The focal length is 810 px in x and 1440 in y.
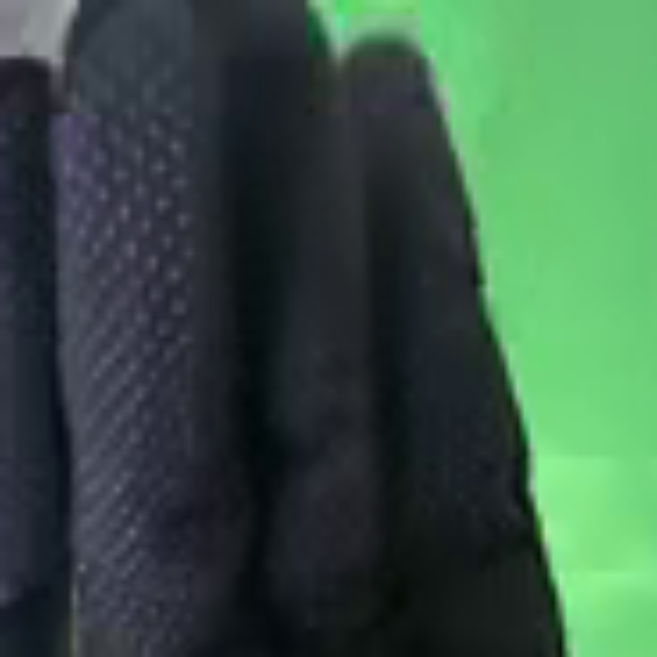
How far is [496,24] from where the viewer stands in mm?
1207

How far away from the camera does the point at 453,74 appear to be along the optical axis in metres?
1.228

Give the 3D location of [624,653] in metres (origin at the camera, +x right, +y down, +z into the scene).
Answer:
(0.423, 0.262, 1.139)

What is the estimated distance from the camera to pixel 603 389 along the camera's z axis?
1157 mm

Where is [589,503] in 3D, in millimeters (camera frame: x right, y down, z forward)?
(373, 143, 1155)

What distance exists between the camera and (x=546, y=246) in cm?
118.1

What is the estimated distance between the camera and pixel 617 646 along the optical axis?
3.740 ft

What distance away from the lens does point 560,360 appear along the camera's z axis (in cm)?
117.2

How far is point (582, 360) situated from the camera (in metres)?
1.165

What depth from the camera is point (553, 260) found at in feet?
3.868

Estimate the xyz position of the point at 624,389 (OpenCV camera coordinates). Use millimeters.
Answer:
(419, 50, 1149)

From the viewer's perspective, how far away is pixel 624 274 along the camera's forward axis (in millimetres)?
1151
